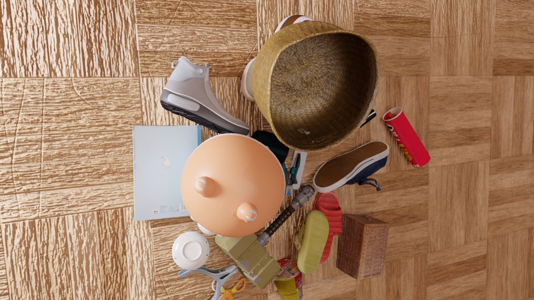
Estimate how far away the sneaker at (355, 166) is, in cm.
123.3
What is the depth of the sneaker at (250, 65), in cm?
107.2
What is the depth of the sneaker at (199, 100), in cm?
102.5
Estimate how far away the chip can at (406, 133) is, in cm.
131.6
